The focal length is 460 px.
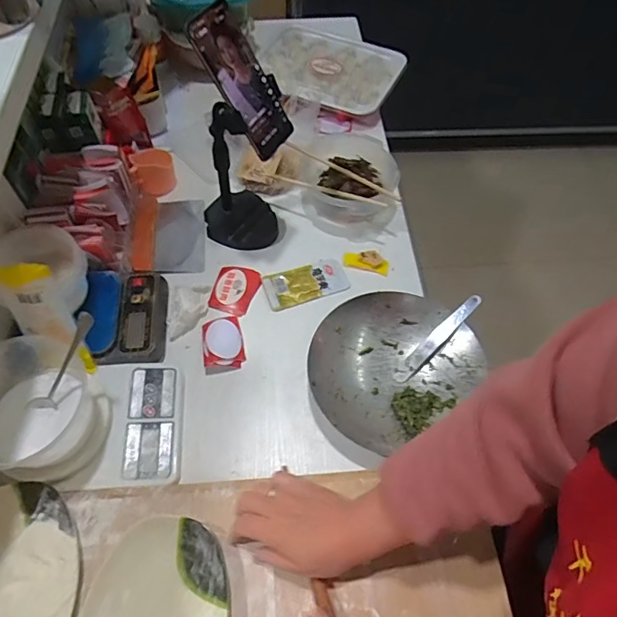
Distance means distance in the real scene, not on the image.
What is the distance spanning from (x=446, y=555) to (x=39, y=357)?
0.513 meters

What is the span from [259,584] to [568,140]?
89.46 inches

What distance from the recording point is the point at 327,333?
2.044 feet

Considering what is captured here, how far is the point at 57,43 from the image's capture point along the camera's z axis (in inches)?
31.93

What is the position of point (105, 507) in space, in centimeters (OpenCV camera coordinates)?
(-22.9, 22.5, 50.6)

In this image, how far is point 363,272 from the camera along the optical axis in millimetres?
719

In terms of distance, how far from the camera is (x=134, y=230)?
722 mm

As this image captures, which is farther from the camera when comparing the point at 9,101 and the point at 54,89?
the point at 54,89

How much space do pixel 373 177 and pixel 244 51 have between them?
33.5 centimetres

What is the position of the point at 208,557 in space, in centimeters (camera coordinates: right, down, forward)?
(-10.4, 26.0, 46.8)

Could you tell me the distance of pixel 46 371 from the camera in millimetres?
549

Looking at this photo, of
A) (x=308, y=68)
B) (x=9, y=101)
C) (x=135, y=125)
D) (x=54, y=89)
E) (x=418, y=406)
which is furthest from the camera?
(x=308, y=68)

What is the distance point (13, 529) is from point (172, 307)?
1.061 ft

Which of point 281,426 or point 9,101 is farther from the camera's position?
point 281,426

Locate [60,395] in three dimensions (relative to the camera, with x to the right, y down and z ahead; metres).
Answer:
(-0.295, 0.104, 0.538)

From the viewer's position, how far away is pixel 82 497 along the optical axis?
0.511 metres

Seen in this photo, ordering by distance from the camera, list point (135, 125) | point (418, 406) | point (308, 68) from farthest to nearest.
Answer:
point (308, 68), point (135, 125), point (418, 406)

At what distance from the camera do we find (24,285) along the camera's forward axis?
0.510 metres

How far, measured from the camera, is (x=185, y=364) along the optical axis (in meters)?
0.621

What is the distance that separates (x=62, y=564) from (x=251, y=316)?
37.2 cm

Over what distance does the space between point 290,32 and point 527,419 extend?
95.3 cm

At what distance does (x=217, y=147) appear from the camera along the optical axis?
2.097 ft
